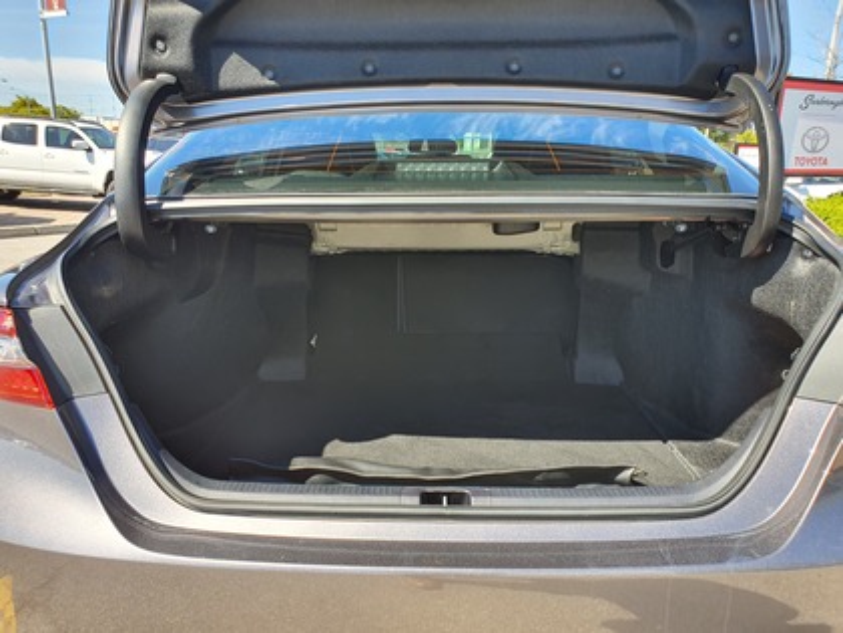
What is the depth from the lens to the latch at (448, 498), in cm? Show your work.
Opposite edges: (419, 498), (470, 499)
Physical size parallel to the image plane ≈ 8.0 cm
Apparent size = √((470 − 419)² + (499 − 498)²) = 51 px
Focal length ≈ 630 px
Depth = focal length × physical size ÷ apparent size = 630 × 8.0 ÷ 51 = 98.8 cm
